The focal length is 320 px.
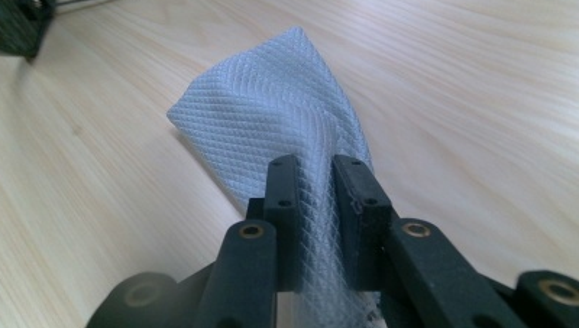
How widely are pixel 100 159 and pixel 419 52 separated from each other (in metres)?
0.177

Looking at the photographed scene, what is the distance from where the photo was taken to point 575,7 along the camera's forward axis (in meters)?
0.179

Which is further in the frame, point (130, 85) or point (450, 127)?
point (130, 85)

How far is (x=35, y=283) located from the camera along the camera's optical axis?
0.415ft

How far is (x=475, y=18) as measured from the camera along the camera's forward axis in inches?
7.18

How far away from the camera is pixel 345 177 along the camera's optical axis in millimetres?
88

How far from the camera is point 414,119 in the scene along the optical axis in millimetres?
150

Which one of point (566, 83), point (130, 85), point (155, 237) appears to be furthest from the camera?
point (130, 85)

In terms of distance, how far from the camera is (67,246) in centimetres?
13.4

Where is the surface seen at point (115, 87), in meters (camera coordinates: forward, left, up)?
(0.182, 0.102, 0.045)

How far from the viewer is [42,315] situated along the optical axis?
0.120 m

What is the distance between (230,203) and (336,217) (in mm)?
56

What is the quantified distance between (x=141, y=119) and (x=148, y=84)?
0.084 feet

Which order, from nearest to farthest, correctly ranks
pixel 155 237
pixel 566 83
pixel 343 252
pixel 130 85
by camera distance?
pixel 343 252
pixel 155 237
pixel 566 83
pixel 130 85

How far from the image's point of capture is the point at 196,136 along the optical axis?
0.138 meters

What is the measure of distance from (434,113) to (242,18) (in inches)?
5.35

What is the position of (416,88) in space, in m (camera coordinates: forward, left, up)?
(0.160, -0.064, 0.038)

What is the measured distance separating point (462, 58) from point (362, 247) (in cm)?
14.0

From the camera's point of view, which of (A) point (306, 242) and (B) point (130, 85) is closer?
(A) point (306, 242)

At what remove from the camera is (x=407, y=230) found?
0.071 metres

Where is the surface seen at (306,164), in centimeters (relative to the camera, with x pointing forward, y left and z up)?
(10.2, -0.5, 0.0)

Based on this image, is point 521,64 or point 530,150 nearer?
point 530,150

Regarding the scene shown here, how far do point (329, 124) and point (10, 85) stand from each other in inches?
7.98
